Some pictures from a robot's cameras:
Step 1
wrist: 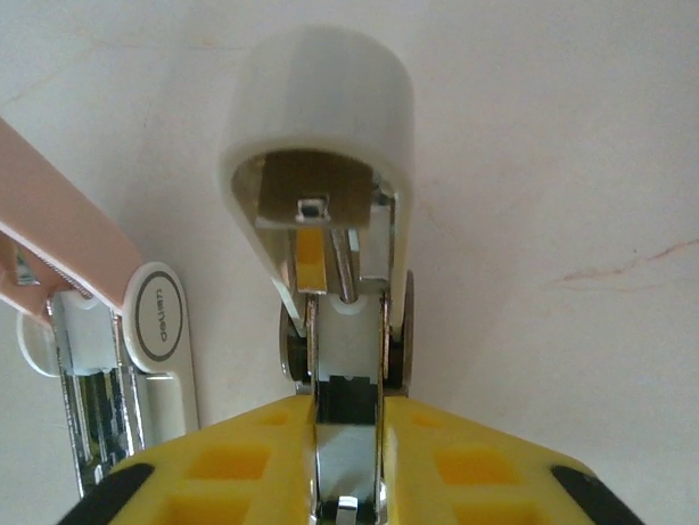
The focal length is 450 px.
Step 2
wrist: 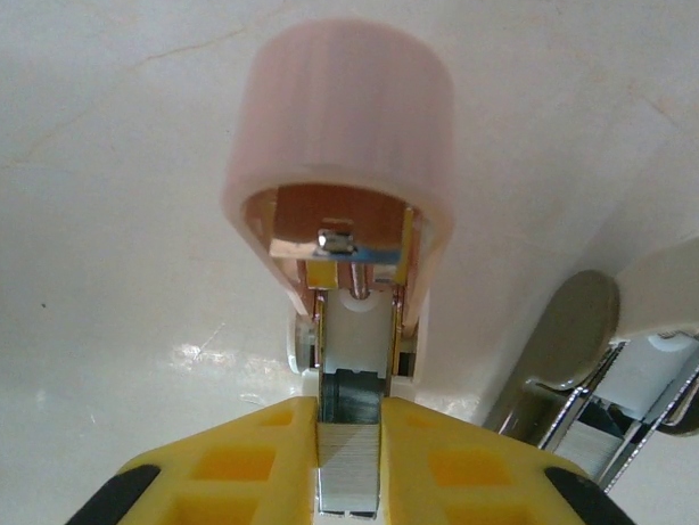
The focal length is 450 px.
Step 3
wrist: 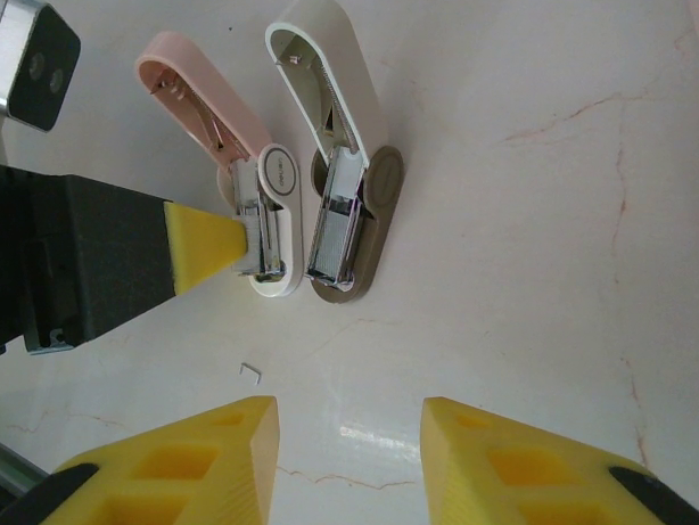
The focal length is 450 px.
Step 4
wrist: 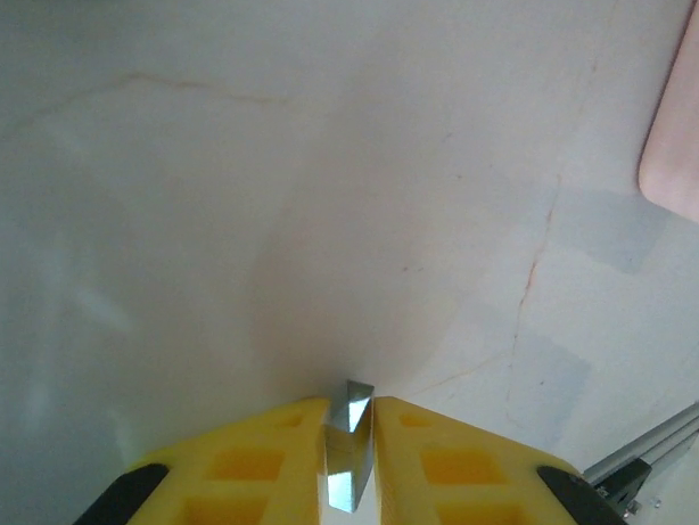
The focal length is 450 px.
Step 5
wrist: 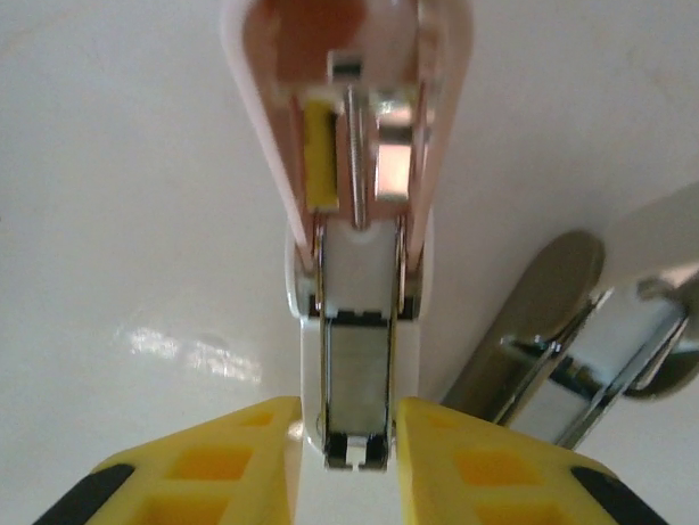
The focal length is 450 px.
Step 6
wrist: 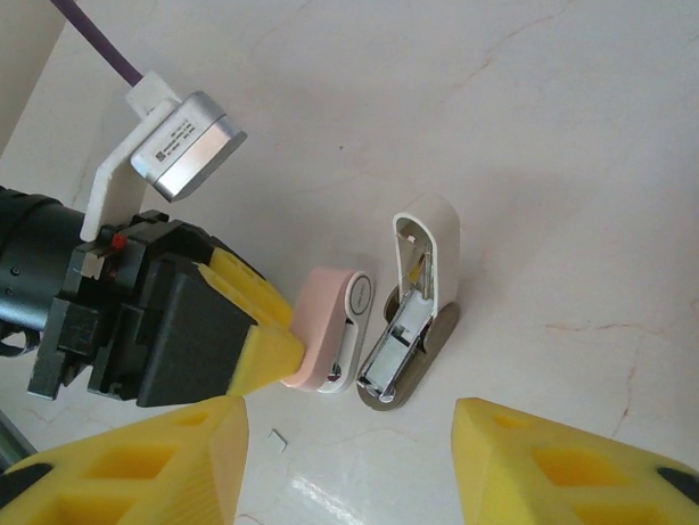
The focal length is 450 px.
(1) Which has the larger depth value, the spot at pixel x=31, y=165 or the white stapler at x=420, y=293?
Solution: the spot at pixel x=31, y=165
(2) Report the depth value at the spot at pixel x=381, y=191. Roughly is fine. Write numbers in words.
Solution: twenty-six centimetres
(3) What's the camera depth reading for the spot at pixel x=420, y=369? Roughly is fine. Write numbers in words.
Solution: twenty-one centimetres
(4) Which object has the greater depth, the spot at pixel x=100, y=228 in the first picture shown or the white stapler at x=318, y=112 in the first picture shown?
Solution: the spot at pixel x=100, y=228 in the first picture shown
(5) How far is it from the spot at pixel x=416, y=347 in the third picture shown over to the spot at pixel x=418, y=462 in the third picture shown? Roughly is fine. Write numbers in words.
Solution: four centimetres
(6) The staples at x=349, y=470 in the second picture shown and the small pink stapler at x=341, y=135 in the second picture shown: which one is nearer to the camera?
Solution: the small pink stapler
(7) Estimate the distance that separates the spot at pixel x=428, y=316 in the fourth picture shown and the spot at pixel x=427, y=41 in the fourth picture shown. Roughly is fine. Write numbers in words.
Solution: six centimetres
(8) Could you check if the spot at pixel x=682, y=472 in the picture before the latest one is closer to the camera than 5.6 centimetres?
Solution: nope
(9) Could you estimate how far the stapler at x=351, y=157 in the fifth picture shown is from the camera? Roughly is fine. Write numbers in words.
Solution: seven centimetres
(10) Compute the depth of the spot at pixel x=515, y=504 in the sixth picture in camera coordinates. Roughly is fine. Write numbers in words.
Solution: six centimetres
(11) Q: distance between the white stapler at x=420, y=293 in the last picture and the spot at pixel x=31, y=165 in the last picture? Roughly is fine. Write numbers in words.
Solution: forty-nine centimetres
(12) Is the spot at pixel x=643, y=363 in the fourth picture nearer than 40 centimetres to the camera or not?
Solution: yep
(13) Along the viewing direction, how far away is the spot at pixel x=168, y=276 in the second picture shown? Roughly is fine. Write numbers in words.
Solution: eleven centimetres
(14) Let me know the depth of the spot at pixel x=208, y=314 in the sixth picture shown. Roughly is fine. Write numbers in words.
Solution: eighteen centimetres
